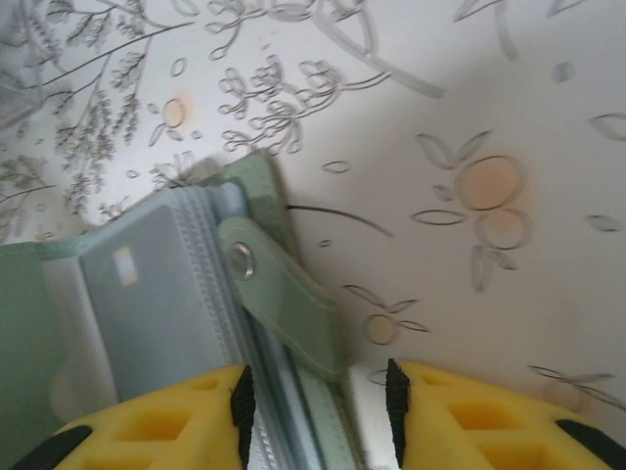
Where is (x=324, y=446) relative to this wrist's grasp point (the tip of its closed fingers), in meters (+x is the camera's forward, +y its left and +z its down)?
(0.010, -0.001, 0.022)

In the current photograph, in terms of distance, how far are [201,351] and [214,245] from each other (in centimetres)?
3.0

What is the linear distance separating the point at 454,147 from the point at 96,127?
124mm

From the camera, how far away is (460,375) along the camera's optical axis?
0.282 feet

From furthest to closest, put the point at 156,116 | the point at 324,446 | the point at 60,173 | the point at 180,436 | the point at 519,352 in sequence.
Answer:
the point at 60,173 > the point at 156,116 > the point at 324,446 > the point at 519,352 > the point at 180,436

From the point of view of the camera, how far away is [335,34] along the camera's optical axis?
0.302ft

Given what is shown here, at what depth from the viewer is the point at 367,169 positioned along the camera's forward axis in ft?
0.303

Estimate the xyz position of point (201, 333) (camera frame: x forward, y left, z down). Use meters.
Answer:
(0.103, 0.031, 0.027)

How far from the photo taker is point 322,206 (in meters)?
0.099

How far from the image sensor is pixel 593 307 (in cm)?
7.4

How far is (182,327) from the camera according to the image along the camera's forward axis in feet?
0.351

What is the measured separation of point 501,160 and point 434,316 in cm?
3.7

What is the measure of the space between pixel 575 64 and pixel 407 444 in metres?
0.081

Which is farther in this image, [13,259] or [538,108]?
[13,259]

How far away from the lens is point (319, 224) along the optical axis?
0.100 m

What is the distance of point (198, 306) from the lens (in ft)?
0.334

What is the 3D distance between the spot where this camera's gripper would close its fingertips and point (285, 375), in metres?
0.013

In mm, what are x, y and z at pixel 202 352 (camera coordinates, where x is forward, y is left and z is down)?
(104, 31, 32)

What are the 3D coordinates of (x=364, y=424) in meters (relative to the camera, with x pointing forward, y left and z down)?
(0.100, -0.013, 0.050)

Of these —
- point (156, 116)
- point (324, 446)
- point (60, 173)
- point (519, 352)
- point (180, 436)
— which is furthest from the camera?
point (60, 173)

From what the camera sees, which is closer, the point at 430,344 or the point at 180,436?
the point at 180,436

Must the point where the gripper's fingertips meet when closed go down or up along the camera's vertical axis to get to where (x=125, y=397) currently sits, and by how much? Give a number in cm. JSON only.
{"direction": "down", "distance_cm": 2.0}

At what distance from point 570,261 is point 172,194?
93 millimetres

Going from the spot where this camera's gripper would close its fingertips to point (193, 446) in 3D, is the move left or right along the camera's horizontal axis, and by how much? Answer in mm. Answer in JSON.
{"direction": "left", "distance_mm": 20}

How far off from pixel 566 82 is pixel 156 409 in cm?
9.8

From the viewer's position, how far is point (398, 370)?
0.084 meters
